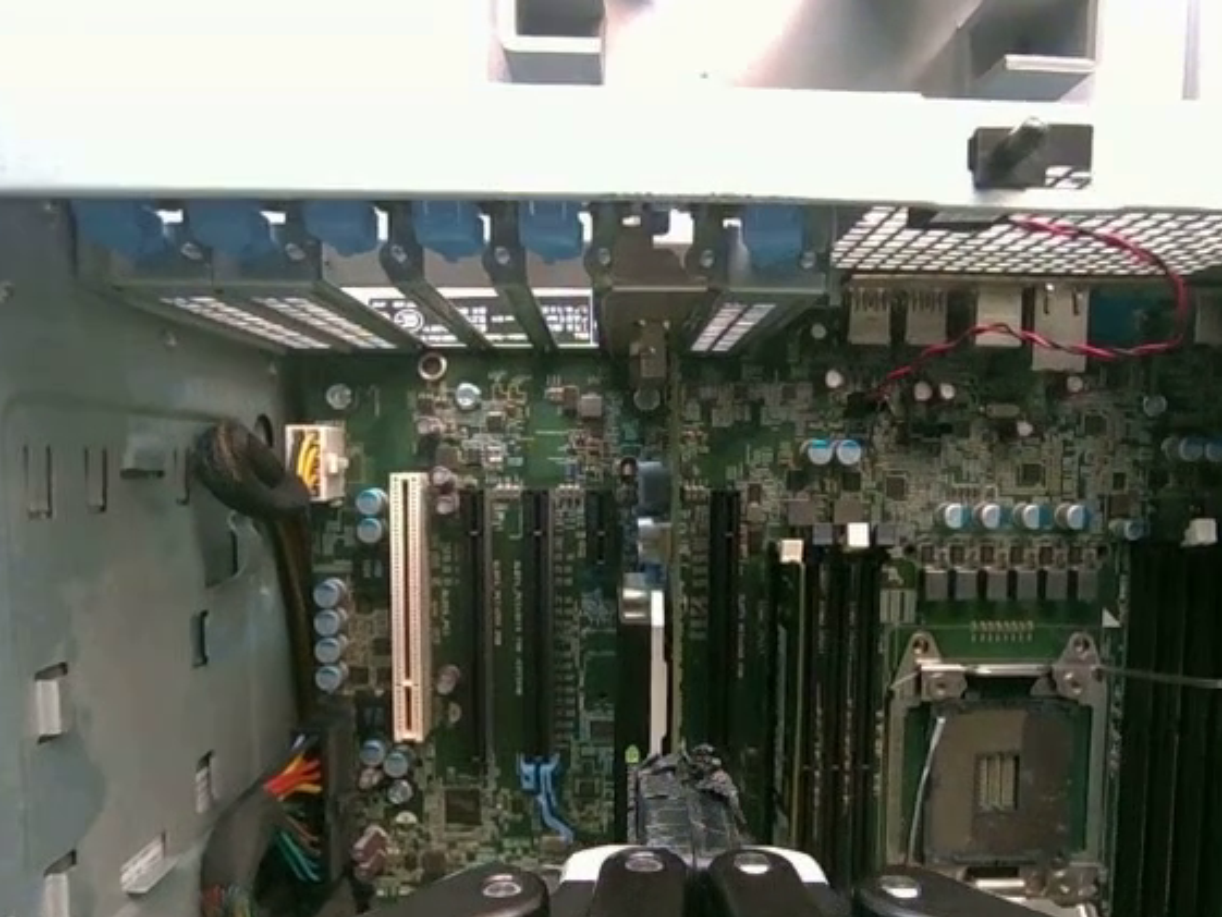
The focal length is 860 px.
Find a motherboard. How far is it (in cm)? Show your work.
Position in the image: (780, 556)
Edges: (315, 593), (1132, 599)
Apparent size = sqrt((1132 - 315)**2 + (599 - 593)**2) = 817 px
Actual size ~ 27.3 cm
Distance = focal length * actual size / apparent size = 860 * 27.3 / 817 = 28.7 cm
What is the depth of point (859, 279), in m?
0.248
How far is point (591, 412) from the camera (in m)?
0.279
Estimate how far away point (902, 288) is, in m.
0.259
